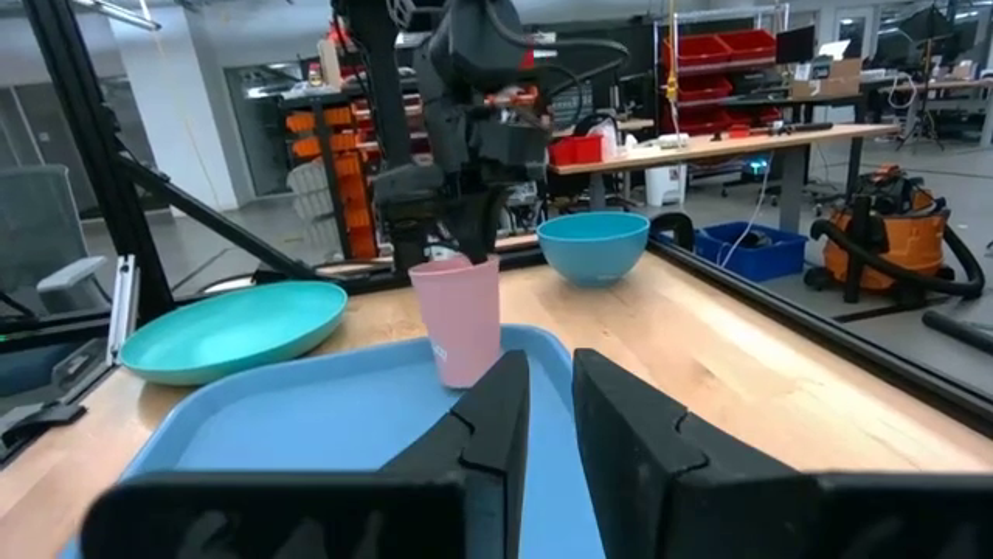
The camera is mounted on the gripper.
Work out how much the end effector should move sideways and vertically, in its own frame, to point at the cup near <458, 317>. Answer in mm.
left: 46, down: 124
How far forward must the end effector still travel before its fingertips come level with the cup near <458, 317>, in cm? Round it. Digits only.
30
